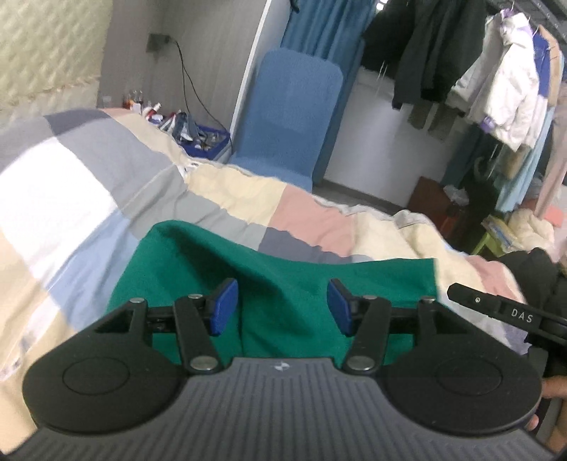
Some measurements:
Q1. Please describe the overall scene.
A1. A green piece of cloth is spread on a bed with a multicoloured cover, with a black gripper in front of it. Behind the bed are a blue chair, a blue curtain and clothes hanging on a rack. Part of a person's hand is visible at the right edge, holding a black device.

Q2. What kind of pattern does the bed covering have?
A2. Multicoloured patchwork blocks

Q3. The blue chair near 293,117 farther than the patchwork quilt near 106,170 by? Roughly is fine.
A3. 0.8 meters

Q4. Check whether the distance from the camera to the point at 282,28 is below 2 meters.
A4. yes

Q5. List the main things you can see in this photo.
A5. Bed, quilt, green cloth, blue chair, hanging clothes, black gripper

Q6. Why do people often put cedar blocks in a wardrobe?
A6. The scent of cedar helps keep moths away from clothes.

